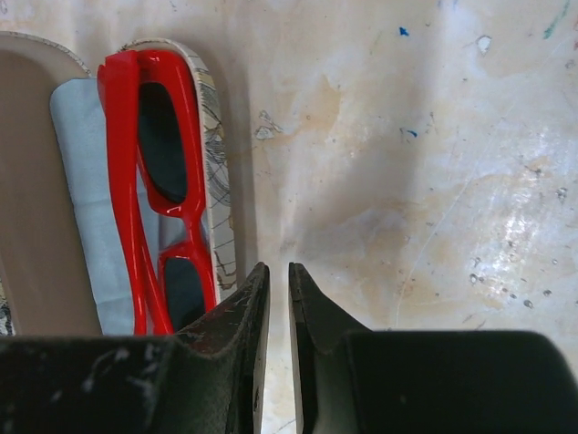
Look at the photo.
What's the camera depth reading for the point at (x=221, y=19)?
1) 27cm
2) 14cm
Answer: 2
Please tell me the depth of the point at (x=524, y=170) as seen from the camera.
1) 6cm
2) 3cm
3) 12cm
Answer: 3
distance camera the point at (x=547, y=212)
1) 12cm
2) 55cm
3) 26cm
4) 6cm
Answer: 1
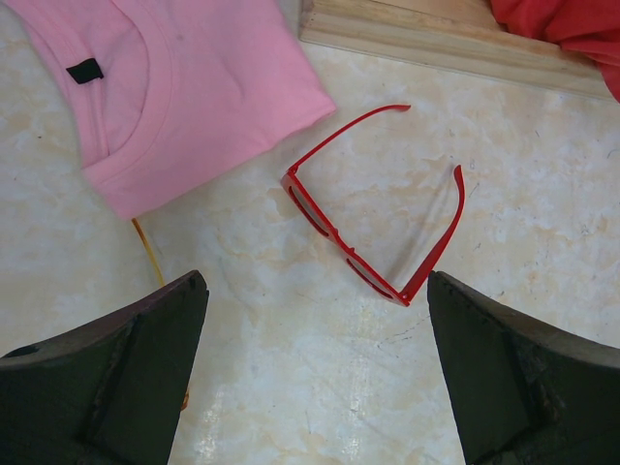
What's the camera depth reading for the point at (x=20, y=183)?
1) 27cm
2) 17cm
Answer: 1
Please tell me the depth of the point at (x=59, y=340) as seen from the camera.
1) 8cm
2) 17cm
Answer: 1
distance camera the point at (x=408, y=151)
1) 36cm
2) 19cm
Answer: 1
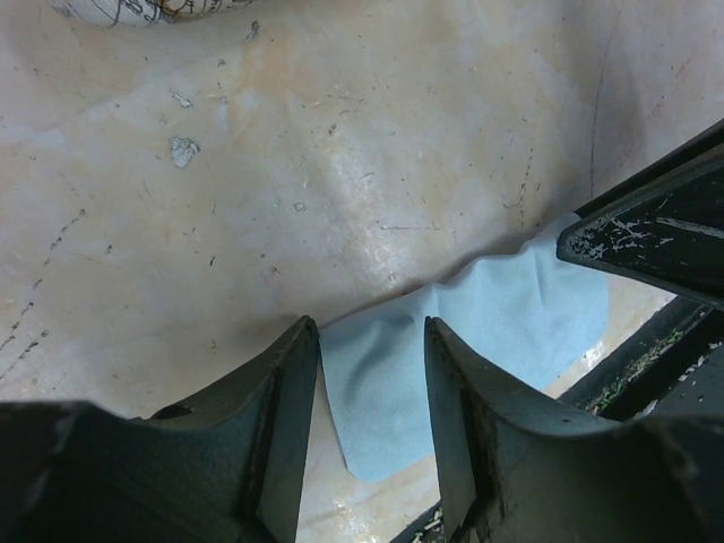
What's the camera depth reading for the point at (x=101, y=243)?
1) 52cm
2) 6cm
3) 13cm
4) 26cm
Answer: 3
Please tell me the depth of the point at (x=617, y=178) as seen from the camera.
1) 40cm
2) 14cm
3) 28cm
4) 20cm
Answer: 4
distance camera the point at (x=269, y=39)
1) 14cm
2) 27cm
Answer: 1
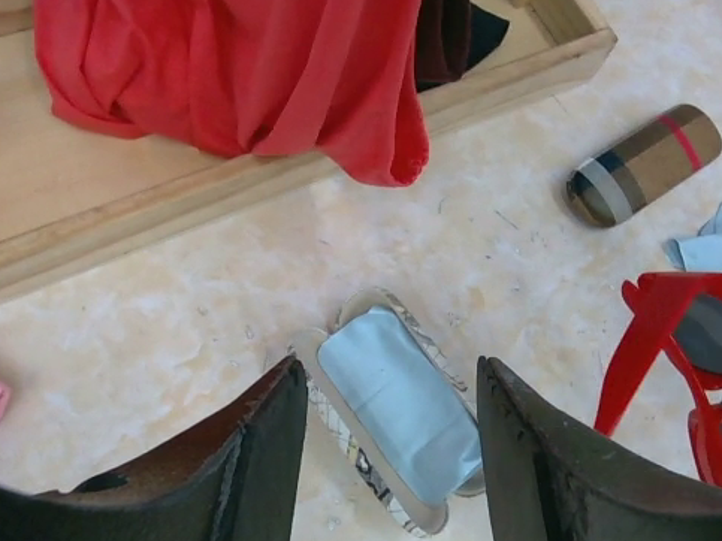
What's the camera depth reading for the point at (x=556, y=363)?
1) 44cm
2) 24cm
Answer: 1
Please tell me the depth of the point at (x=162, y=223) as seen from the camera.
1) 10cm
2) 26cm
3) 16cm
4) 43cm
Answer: 4
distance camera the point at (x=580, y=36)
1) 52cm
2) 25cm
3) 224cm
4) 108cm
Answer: 1
